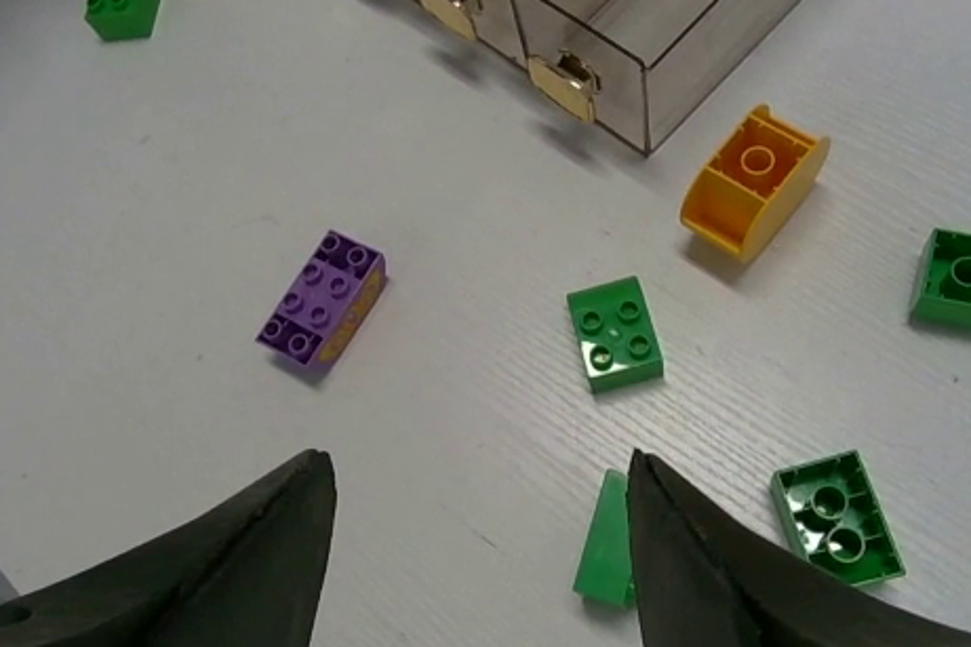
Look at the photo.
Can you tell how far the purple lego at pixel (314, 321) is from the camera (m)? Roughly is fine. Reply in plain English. Maybe 0.37 meters.
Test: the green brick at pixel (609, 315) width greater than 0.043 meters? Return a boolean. false
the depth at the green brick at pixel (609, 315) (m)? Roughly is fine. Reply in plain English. Approximately 0.35 meters.
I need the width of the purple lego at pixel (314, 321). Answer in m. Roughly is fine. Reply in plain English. About 0.03 meters across.
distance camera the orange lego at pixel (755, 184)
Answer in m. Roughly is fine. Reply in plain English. Depth: 0.33 meters.
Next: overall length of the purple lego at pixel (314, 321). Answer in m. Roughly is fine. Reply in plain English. It comes to about 0.06 meters.
